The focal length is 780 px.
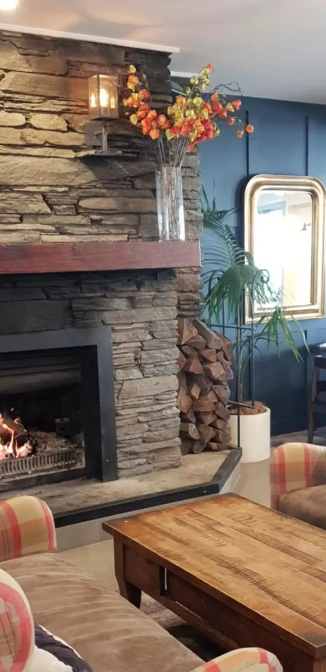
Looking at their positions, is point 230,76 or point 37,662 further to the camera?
point 230,76

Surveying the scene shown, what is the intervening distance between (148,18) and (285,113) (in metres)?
2.18

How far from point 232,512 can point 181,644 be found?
2.89ft

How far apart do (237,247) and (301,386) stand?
3.98 ft

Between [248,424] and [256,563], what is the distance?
108 inches

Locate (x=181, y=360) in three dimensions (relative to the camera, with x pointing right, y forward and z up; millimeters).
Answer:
(110, 4616, -146)

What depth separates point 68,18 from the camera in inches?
140

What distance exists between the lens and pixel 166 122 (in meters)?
3.82

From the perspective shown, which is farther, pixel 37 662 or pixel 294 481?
pixel 294 481

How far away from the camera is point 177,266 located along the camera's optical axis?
397 centimetres

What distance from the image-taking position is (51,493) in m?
3.91

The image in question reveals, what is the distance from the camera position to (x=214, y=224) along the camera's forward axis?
510 cm

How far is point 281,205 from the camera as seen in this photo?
18.3ft

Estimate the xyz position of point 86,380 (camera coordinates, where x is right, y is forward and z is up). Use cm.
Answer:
(-40, 410, -23)

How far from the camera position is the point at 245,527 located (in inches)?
102

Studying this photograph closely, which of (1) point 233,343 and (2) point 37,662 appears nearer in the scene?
(2) point 37,662

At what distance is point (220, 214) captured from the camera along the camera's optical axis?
5099 millimetres

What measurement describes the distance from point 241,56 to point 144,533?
9.22ft

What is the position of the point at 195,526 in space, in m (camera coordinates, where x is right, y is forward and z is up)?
(0.11, 2.62, -0.65)

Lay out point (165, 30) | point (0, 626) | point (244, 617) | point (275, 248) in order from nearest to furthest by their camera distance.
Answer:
point (0, 626) → point (244, 617) → point (165, 30) → point (275, 248)

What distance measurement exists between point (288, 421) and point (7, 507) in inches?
147

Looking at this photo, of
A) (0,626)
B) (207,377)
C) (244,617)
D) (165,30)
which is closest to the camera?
(0,626)

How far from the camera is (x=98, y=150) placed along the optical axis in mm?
3818
